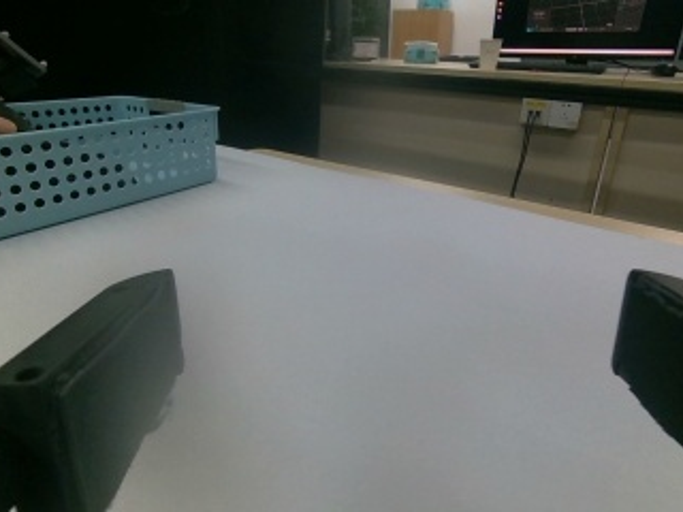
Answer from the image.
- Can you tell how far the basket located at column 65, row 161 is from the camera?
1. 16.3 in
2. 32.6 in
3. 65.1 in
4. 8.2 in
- 1
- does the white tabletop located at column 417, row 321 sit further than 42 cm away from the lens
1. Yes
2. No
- 2
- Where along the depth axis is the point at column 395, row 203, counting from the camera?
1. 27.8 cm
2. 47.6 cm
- 2
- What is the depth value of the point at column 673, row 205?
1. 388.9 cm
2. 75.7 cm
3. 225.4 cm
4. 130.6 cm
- 4
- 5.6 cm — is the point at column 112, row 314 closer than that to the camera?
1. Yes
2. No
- 2
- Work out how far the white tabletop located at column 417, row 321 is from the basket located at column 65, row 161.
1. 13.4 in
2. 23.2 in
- 1
